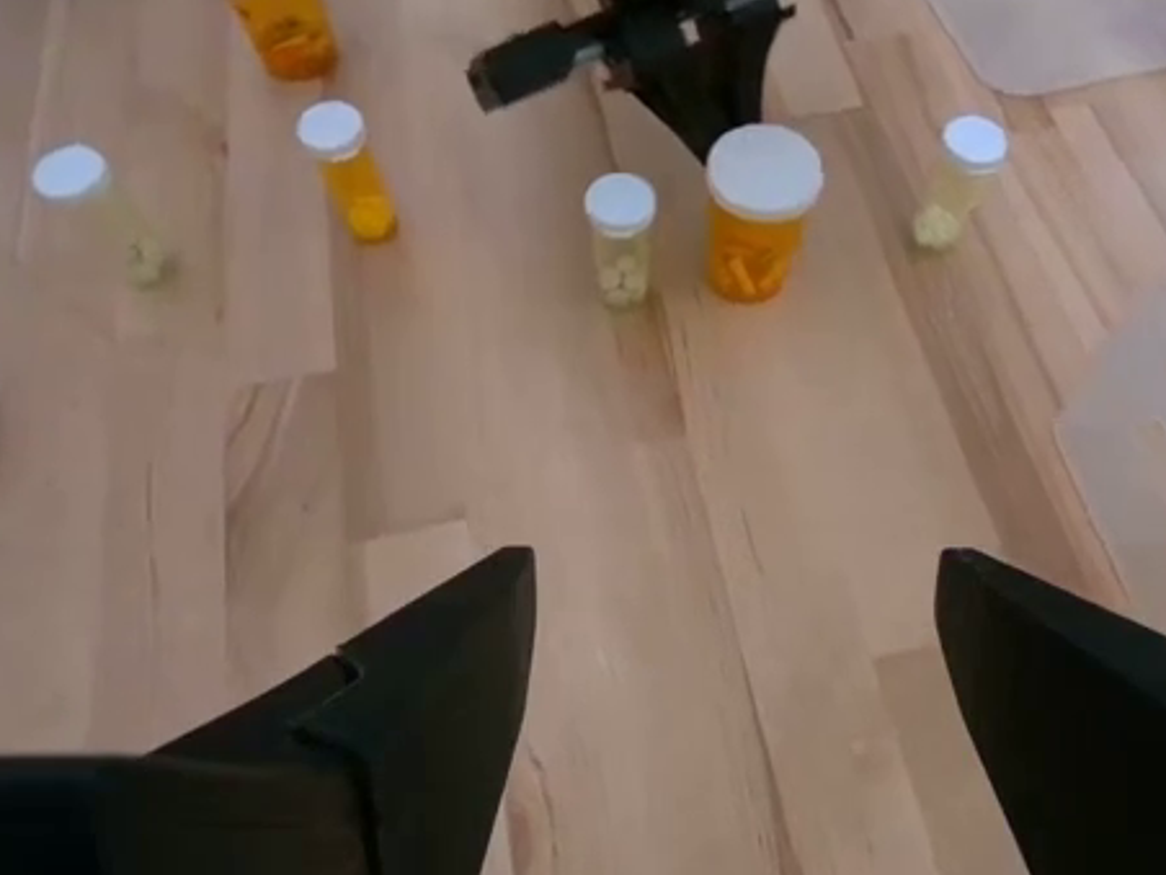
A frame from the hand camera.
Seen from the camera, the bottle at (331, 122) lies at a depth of 33.3 centimeters.
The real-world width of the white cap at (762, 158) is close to 4.4 centimeters.
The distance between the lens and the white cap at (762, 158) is 32.9 centimeters.
